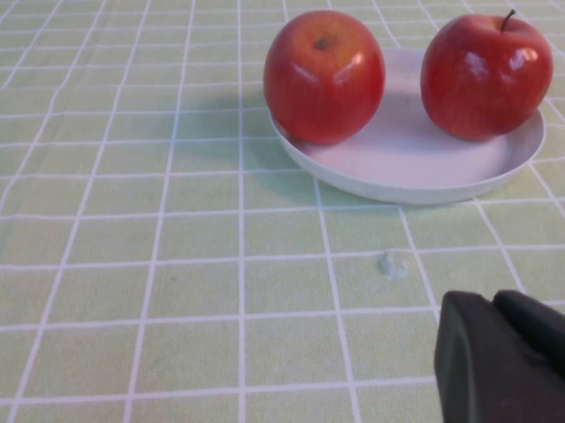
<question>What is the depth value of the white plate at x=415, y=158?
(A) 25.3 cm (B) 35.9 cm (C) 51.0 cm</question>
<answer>B</answer>
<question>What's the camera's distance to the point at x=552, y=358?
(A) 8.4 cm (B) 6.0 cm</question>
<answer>A</answer>
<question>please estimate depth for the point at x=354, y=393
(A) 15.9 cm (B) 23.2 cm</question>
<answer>B</answer>
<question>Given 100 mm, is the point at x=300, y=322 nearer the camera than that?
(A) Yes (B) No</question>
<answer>B</answer>
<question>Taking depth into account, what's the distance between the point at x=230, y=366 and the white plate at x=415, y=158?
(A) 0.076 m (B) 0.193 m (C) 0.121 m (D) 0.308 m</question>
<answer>B</answer>
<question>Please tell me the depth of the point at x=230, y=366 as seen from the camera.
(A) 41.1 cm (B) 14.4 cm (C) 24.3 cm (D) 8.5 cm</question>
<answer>C</answer>
